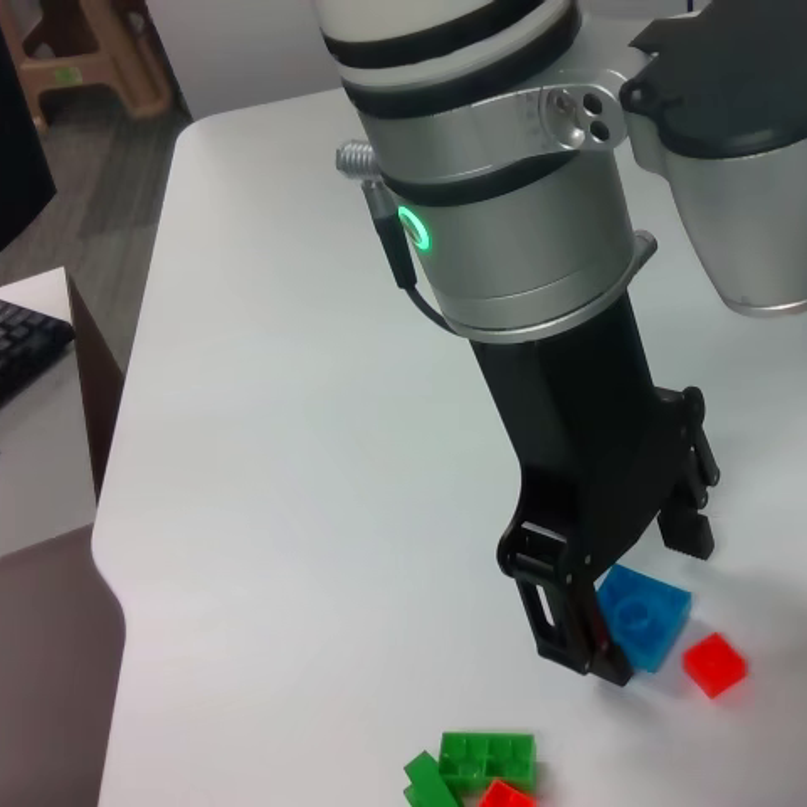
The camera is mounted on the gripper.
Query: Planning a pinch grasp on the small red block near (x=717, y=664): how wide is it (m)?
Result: 0.018 m.
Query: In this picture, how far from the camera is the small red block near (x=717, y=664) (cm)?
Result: 35.2 cm.
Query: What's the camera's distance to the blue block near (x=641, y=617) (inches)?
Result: 14.5 in.
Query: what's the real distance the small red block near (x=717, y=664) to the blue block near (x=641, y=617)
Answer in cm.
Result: 3.1 cm.
